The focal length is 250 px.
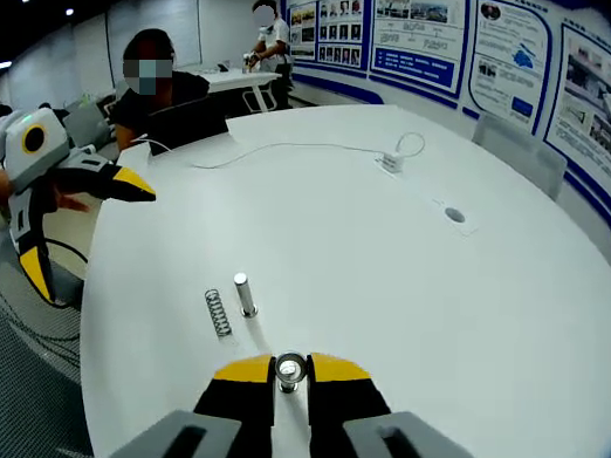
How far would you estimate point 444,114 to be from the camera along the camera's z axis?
184.3 cm

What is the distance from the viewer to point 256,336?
0.220 m

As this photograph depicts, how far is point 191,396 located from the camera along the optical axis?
0.545 feet

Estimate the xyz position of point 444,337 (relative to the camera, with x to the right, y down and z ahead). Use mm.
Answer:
(152, 115, 218)

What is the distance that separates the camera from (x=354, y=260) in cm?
29.9

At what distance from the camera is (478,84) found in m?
1.387

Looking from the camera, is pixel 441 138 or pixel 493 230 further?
pixel 441 138

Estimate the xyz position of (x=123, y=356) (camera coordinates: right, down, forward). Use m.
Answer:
(-0.191, 0.133, 0.181)

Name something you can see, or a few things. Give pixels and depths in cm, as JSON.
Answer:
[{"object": "loose spring", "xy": [219, 309], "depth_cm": 23.0}]

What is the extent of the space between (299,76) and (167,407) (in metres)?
4.625

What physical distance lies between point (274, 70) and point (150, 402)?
267.7cm

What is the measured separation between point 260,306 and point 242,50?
4815mm

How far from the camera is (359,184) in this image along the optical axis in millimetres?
438

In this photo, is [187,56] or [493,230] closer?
[493,230]

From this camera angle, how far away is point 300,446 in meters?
0.142

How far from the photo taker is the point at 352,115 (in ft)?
2.662

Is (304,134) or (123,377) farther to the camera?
(304,134)

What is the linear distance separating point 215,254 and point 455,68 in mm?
2342
